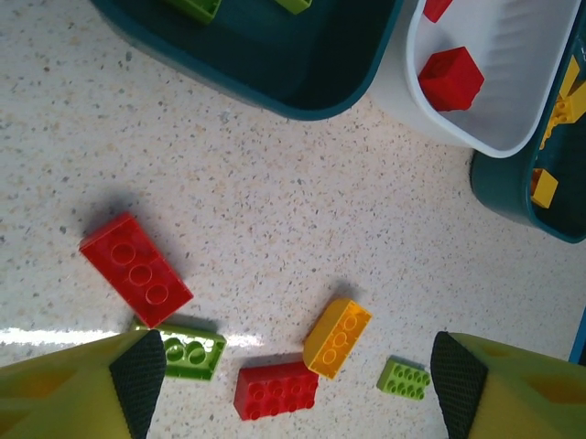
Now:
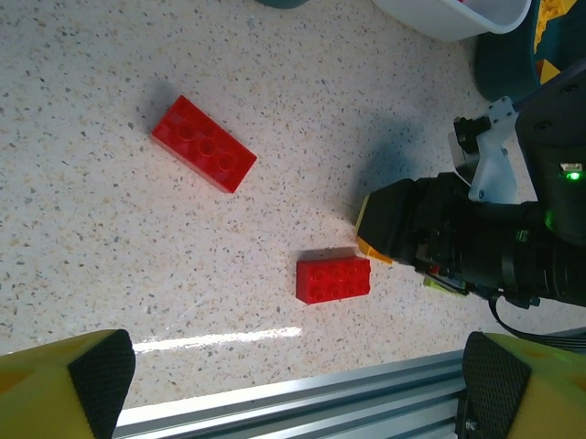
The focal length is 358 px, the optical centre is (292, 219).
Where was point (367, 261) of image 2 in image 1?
[315, 374]
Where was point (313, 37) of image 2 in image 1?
[295, 134]
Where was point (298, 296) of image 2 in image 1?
[235, 404]
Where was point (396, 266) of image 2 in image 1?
[349, 369]
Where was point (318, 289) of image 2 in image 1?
[256, 406]
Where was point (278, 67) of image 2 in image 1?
[250, 165]
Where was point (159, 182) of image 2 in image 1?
[90, 290]
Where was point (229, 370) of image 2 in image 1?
out of view
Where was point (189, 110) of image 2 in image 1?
[130, 226]
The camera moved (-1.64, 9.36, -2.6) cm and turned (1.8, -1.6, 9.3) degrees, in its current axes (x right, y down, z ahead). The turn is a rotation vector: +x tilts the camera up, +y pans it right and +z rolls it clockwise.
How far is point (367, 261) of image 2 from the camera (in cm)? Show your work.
In image 1: (315, 374)
Lens distortion: small
With the camera's turn undone = (315, 374) rotated by (-1.8, 1.6, -9.3) degrees = (352, 381)
Shift in y = 381 − 261 = 120 px
Pixels from centre = 381 − 219 = 162 px
Depth = (focal length × move down − pixels from centre × move ahead) / shift = (358 × 9.36 − 162 × (-2.6)) / 120 = (3350.88 − (-421.2)) / 120 = 3772.08 / 120 = 31.4 cm
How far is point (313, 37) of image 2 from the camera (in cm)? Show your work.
In image 1: (295, 134)
Lens distortion: small
With the camera's turn undone = (295, 134) rotated by (-1.8, 1.6, -9.3) degrees = (292, 146)
Shift in y = 146 − 37 = 109 px
Pixels from centre = 146 − 219 = -73 px
Depth = (focal length × move down − pixels from centre × move ahead) / shift = (358 × 9.36 − (-73) × (-2.6)) / 109 = (3350.88 − 189.8) / 109 = 3161.08 / 109 = 29.0 cm
